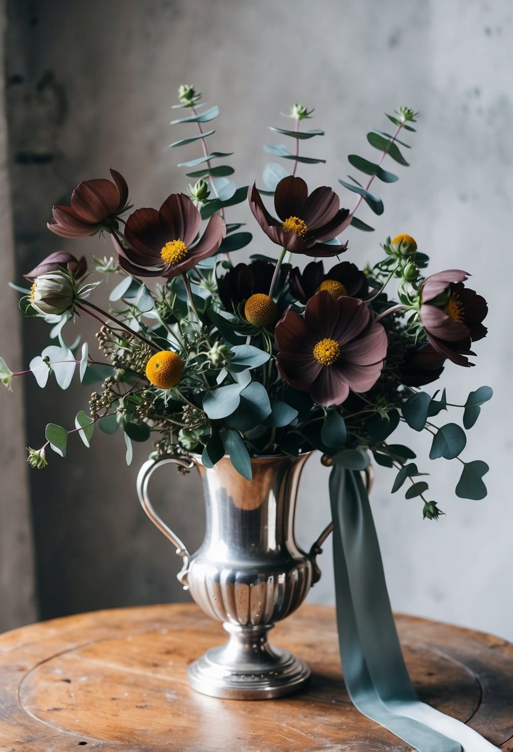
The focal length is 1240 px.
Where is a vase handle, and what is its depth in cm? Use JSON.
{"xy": [153, 514], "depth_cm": 104.5}
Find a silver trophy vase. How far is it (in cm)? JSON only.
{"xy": [245, 571], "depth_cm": 98.9}
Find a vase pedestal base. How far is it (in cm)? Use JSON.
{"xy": [248, 667], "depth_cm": 101.8}
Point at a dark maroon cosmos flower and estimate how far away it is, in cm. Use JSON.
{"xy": [330, 347], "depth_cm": 91.3}
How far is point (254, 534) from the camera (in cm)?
99.5
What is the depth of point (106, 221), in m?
0.941
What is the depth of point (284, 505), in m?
1.009
